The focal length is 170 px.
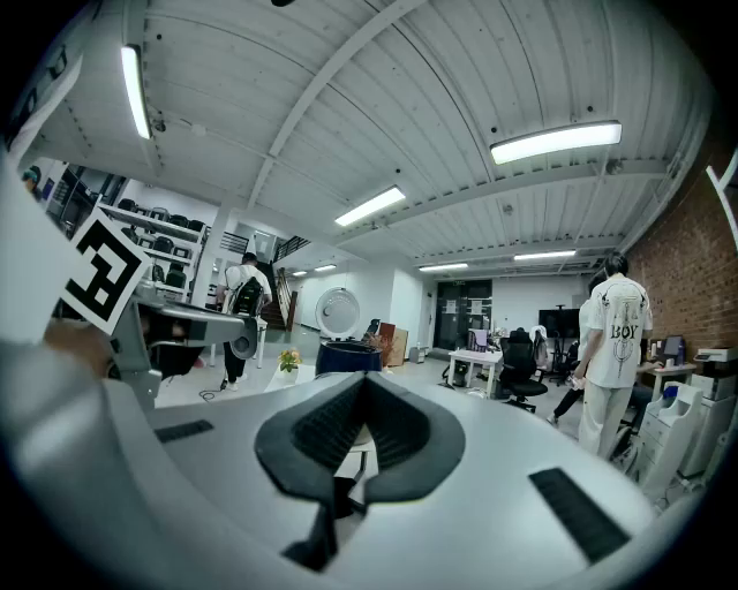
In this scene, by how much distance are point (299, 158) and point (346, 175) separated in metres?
0.65

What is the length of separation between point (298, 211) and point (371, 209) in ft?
5.64

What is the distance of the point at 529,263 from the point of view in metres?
3.22

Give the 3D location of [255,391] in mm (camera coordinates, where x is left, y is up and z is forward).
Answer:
(1341, -1221, 1683)

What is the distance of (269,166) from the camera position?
1747 millimetres

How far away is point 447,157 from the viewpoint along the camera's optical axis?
1559mm

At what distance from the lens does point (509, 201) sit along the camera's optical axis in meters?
1.93

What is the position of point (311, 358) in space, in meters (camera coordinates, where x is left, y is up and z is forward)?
(1.145, -1.429, 3.309)

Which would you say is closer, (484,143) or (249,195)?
(484,143)

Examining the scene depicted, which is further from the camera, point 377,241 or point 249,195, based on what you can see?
point 377,241

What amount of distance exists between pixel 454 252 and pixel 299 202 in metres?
3.54

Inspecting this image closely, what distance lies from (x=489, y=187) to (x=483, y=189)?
0.08 metres

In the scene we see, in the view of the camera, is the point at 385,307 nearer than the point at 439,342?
Yes

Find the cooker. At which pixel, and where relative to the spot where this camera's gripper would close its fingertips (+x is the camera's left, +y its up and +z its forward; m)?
(347, 357), offset (0.069, -0.201, 0.505)

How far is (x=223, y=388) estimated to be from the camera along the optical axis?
1.47 m

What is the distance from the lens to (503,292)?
3924 millimetres

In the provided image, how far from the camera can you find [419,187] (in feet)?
6.96

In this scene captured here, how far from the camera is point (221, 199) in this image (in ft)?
7.81
